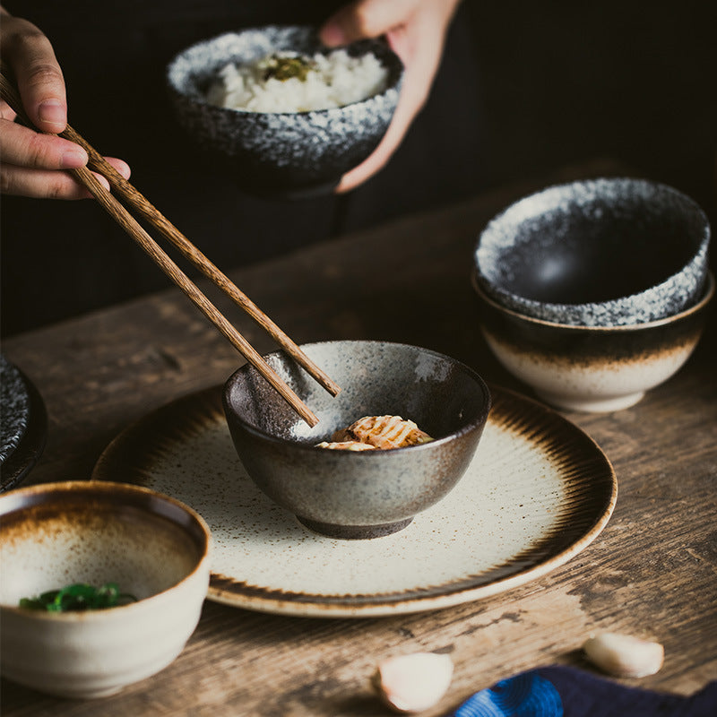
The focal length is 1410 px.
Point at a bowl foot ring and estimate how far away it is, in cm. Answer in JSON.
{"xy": [354, 529], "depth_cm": 62.4}
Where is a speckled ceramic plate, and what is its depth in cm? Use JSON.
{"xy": [397, 570], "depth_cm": 60.6}
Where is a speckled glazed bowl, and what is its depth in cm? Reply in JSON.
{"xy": [358, 473], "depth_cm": 58.7}
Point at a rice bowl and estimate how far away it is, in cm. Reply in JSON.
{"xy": [281, 133], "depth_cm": 76.1}
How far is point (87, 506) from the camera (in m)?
0.578
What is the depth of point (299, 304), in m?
0.882
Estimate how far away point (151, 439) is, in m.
0.695
